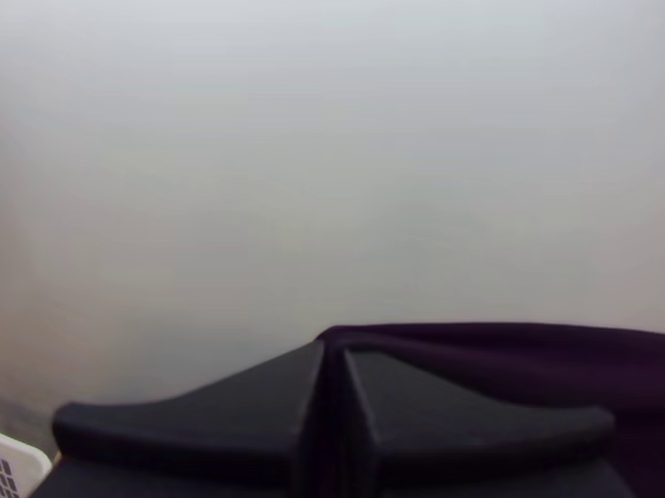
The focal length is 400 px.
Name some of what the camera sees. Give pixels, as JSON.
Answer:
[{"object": "dark cloth", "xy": [545, 360]}]

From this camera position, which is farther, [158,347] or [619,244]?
[619,244]

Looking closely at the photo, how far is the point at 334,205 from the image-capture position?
26.07 inches

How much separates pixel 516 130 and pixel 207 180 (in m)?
0.563

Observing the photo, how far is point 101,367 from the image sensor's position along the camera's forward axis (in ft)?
2.207

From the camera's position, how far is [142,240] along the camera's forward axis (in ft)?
2.072

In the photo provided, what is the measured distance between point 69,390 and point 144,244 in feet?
1.276

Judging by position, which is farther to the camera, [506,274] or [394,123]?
[506,274]

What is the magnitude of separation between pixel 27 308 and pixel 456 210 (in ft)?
2.830

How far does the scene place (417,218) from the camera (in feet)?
2.249

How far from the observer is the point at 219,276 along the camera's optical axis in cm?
66.6

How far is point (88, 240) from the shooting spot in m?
0.616

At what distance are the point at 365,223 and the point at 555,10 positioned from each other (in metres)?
0.608

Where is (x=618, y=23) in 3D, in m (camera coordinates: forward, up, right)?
(0.638, 0.527, 0.669)

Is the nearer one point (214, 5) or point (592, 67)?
point (214, 5)

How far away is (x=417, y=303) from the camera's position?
72.7 centimetres

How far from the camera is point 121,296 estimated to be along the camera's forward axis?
649 millimetres

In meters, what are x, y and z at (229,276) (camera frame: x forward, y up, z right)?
(0.668, -0.047, -0.177)
